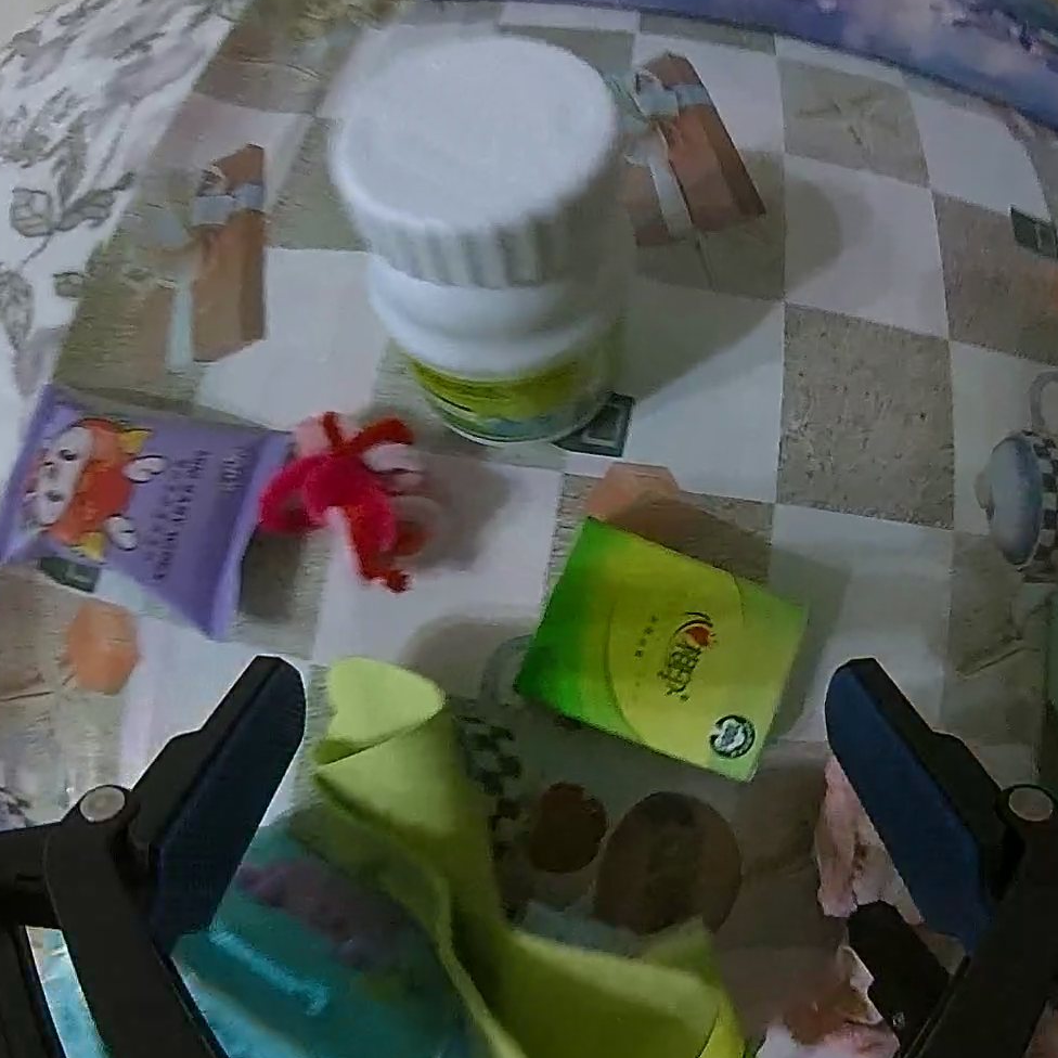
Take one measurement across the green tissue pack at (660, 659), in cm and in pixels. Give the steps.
Actual span ≈ 4.7 cm
Edges: (629, 740), (699, 562)
Span in the image = √((699 - 629)² + (740 - 562)²) = 191 px
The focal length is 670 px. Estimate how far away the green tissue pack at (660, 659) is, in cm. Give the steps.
Depth = focal length · actual span / span in the image = 670 · 4.7 / 191 = 16.5 cm
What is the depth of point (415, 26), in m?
0.248
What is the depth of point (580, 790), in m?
0.167
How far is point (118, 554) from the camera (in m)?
0.159
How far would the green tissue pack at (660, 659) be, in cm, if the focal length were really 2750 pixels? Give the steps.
Depth = focal length · actual span / span in the image = 2750 · 4.7 / 191 = 67.7 cm
